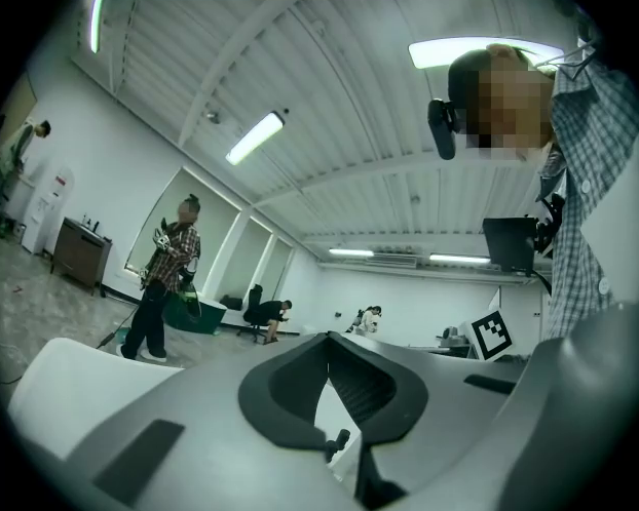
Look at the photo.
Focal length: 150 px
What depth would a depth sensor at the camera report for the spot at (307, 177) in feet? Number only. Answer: 7.6
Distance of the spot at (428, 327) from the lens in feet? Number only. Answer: 10.0
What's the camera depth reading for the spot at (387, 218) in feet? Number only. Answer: 8.6
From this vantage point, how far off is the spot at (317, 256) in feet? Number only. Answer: 16.6
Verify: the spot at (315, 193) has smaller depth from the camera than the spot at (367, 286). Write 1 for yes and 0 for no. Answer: 1
